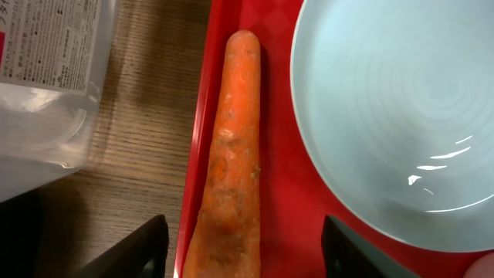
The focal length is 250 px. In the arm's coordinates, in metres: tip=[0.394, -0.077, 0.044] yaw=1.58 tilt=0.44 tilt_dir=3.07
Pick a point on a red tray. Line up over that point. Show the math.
Red tray: pixel (299, 200)
Where the gripper would land: (243, 210)
Gap right in the picture ≈ 0.034 m
Gap up in the picture ≈ -0.002 m
Picture right, in the arm's axes = (cos(yaw), sin(yaw)) = (cos(1.58), sin(1.58)) = (-0.009, 1.000)
Picture up, in the arm's axes = (-sin(yaw), cos(yaw)) = (-1.000, -0.009)
Move = gap right · picture right + gap up · picture up = 0.034 · (-0.009, 1.000) + (-0.002) · (-1.000, -0.009) = (0.002, 0.034) m
New position = tip + move = (0.394, -0.077) + (0.002, 0.034) = (0.396, -0.043) m
Distance to move = √(0.002² + 0.034²) = 0.034 m
Already lined up (within 0.02 m)? 0.034 ≥ 0.02, so no
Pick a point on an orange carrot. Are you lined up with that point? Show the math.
Orange carrot: pixel (224, 255)
Where the gripper would land: (243, 210)
Gap right in the picture ≈ -0.008 m
Gap up in the picture ≈ -0.020 m
Picture right, in the arm's axes = (cos(yaw), sin(yaw)) = (cos(1.58), sin(1.58)) = (-0.009, 1.000)
Picture up, in the arm's axes = (-sin(yaw), cos(yaw)) = (-1.000, -0.009)
Move = gap right · picture right + gap up · picture up = -0.008 · (-0.009, 1.000) + (-0.020) · (-1.000, -0.009) = (0.020, -0.008) m
New position = tip + move = (0.394, -0.077) + (0.020, -0.008) = (0.414, -0.085) m
Distance to move = √(0.020² + (-0.008)²) = 0.022 m
Lined up (within 0.02 m)? 0.022 ≥ 0.02, so no
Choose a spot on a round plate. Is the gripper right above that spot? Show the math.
Round plate: pixel (394, 56)
Where the gripper would land: (243, 210)
Gap right in the picture ≈ 0.087 m
Gap up in the picture ≈ 0.082 m
Picture right, in the arm's axes = (cos(yaw), sin(yaw)) = (cos(1.58), sin(1.58)) = (-0.009, 1.000)
Picture up, in the arm's axes = (-sin(yaw), cos(yaw)) = (-1.000, -0.009)
Move = gap right · picture right + gap up · picture up = 0.087 · (-0.009, 1.000) + 0.082 · (-1.000, -0.009) = (-0.083, 0.086) m
New position = tip + move = (0.394, -0.077) + (-0.083, 0.086) = (0.311, 0.009) m
Distance to move = √((-0.083)² + 0.086²) = 0.120 m
Lined up (within 0.02 m)? 0.120 ≥ 0.02, so no
